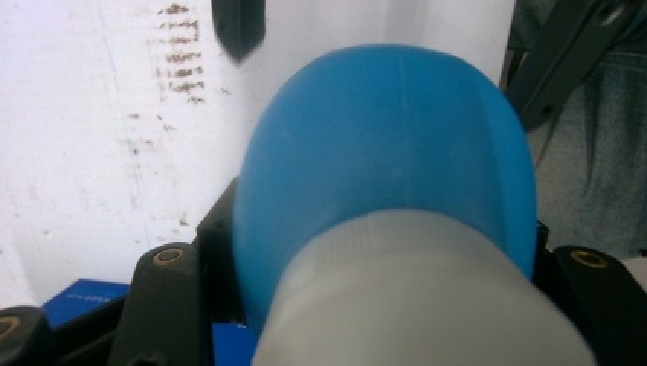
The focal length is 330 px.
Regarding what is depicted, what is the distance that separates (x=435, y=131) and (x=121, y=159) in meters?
0.301

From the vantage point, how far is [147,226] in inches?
12.53

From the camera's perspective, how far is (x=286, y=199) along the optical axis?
0.266 feet

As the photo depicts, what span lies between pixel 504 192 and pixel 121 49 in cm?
29.4

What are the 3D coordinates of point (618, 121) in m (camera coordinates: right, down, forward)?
(0.288, -0.061, 0.321)

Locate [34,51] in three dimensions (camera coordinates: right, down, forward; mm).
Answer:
(-238, -109, 271)

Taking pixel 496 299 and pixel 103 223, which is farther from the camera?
pixel 103 223

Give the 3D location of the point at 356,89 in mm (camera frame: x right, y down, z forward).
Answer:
(8, -24, 84)

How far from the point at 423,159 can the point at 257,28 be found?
0.085 metres

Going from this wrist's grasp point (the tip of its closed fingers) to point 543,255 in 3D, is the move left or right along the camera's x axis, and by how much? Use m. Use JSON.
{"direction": "right", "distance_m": 0.052}

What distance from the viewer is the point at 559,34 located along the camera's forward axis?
97 millimetres

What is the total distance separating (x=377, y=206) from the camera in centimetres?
7.5

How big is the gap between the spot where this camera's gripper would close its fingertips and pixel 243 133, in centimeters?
18.3

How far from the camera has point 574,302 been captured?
0.236ft

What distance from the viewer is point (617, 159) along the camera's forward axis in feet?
1.075

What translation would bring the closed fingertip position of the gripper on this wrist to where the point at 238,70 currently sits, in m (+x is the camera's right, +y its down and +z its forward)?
(-0.075, -0.094, 0.142)

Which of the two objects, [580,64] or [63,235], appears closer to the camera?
[580,64]

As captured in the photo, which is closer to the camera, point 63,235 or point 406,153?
point 406,153

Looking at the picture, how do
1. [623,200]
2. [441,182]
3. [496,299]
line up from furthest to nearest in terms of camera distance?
[623,200], [441,182], [496,299]

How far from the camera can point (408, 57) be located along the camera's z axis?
87mm

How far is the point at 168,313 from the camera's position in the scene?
2.67 inches

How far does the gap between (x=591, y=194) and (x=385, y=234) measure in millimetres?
388

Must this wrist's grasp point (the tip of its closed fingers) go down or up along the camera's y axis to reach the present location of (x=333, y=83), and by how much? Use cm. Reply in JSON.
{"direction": "up", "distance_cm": 3.3}

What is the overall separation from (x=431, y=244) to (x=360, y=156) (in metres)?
0.027

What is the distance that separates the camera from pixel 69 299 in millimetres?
323

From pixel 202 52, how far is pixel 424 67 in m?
0.218

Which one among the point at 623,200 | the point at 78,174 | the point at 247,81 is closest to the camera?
the point at 247,81
